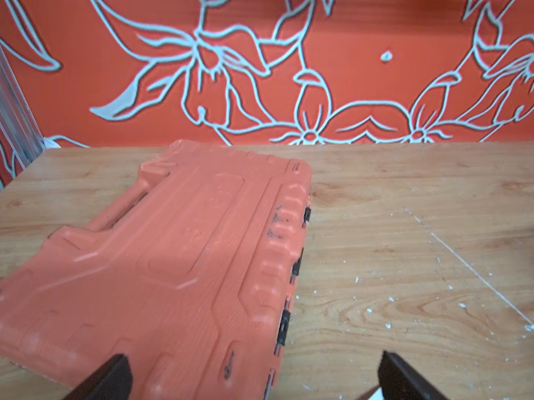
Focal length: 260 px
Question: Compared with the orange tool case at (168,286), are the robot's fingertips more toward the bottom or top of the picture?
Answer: Bottom.

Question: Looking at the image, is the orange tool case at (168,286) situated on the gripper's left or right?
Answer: Left.

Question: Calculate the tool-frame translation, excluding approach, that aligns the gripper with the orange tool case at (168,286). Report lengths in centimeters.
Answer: Left 5.6 centimeters, down 2.5 centimeters.

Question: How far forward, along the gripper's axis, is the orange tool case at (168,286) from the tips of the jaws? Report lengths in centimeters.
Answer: Approximately 7.1 centimeters.

